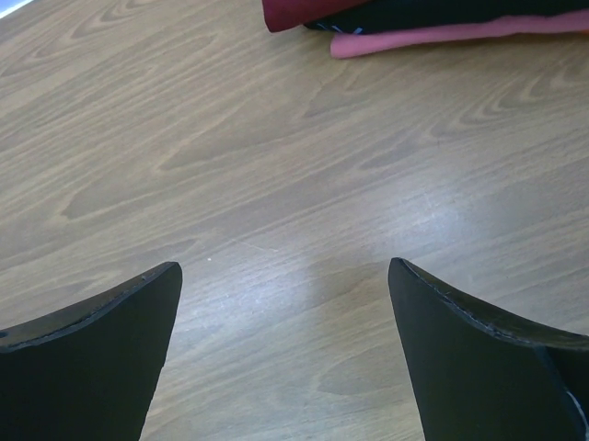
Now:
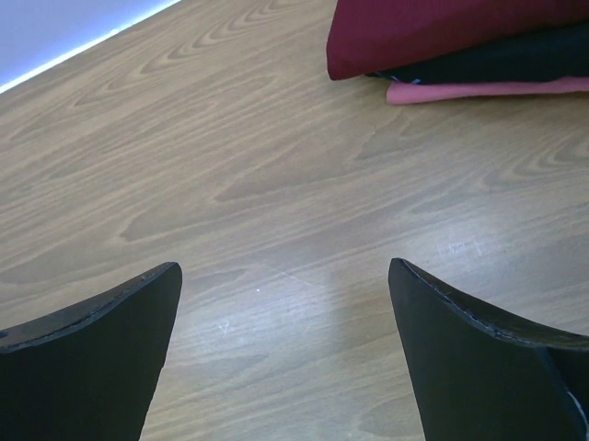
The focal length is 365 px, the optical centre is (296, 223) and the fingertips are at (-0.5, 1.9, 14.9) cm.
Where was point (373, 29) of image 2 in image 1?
out of view
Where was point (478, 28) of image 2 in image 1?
out of view
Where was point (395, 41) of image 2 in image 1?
out of view
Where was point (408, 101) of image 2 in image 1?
[353, 54]
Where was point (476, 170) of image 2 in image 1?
[423, 121]
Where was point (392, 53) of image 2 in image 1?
out of view
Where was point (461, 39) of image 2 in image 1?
out of view
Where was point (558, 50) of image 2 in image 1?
out of view
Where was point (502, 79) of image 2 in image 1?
[442, 21]
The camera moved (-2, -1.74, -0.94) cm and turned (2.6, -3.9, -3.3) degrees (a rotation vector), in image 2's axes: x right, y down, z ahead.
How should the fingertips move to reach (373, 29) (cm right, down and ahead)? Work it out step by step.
Match in image 1: out of view, so can't triangulate
Depth ~ 24.2 cm
Right of the camera ~ 5.2 cm
Down from the camera ~ -13.0 cm
From the fingertips = (right, down, depth) - fingertips = (5.2, -13.0, 24.2) - (-0.5, 1.9, 14.9) = (5.7, -14.9, 9.3) cm
Would closing now pinch that exact spot? no
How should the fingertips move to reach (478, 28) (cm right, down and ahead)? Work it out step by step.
Match in image 1: out of view, so can't triangulate
Depth ~ 21.1 cm
Right of the camera ~ 10.7 cm
Down from the camera ~ -11.4 cm
From the fingertips = (right, down, depth) - fingertips = (10.7, -11.4, 21.1) - (-0.5, 1.9, 14.9) = (11.2, -13.3, 6.2) cm
Would closing now pinch that exact spot? no
